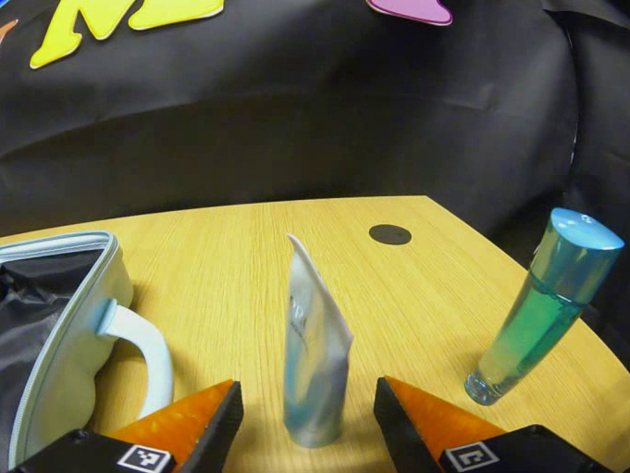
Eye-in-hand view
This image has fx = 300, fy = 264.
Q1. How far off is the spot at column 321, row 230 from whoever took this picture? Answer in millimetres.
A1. 359 mm

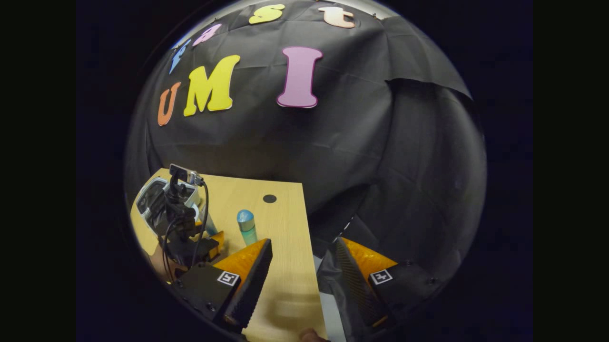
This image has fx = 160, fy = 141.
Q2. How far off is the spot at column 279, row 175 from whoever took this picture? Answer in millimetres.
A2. 754 mm

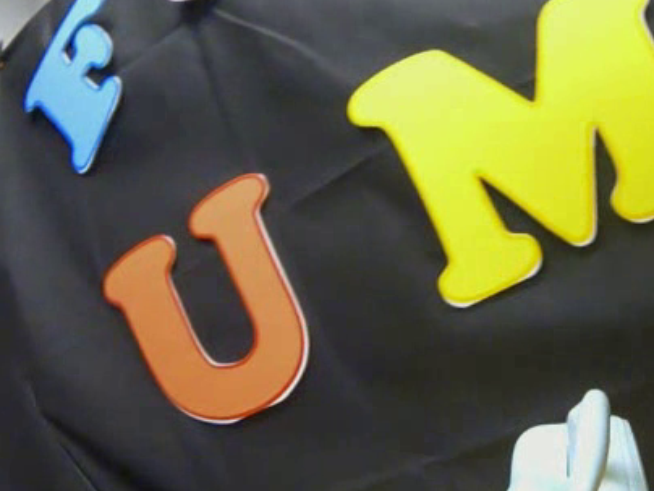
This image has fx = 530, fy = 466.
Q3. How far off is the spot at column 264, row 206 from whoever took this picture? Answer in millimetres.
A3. 589 mm

